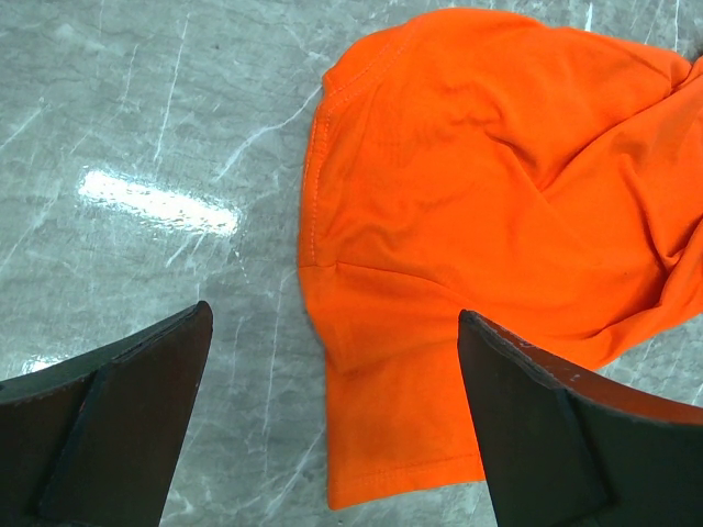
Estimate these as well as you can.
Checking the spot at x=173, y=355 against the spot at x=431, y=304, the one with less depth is the spot at x=173, y=355.
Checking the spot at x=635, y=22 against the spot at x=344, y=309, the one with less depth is the spot at x=344, y=309.
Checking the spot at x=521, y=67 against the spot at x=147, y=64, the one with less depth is the spot at x=147, y=64.
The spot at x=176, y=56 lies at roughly 24cm from the camera.
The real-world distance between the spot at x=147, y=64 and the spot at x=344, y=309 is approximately 18cm.
